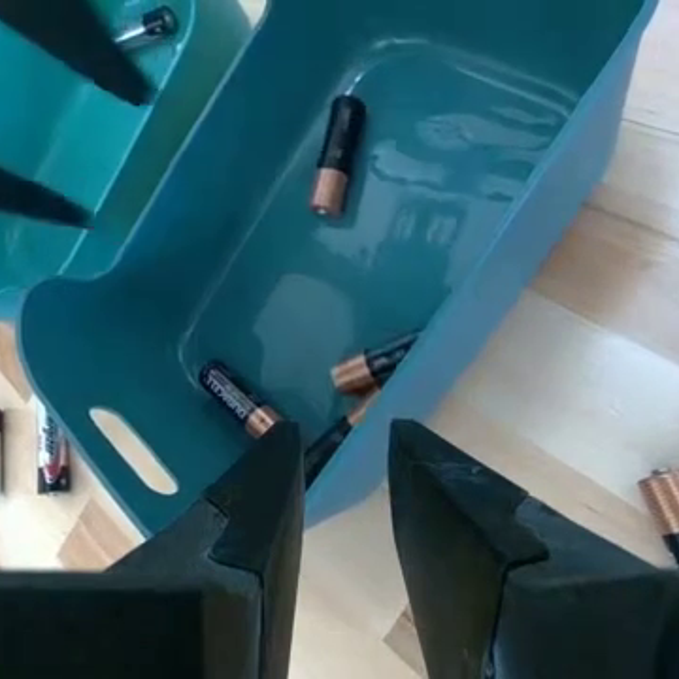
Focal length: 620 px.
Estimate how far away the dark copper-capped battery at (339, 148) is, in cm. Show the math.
Physical size ≈ 5.0 cm
Opposite edges: (324, 213), (352, 97)
Size in the image = √((352 − 324)² + (213 − 97)²) = 119 px
Distance = focal length × physical size / size in the image = 620 × 5.0 / 119 = 26.1 cm
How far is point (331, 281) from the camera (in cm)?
25.0
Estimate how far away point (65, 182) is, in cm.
35.9
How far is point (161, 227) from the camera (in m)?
0.252
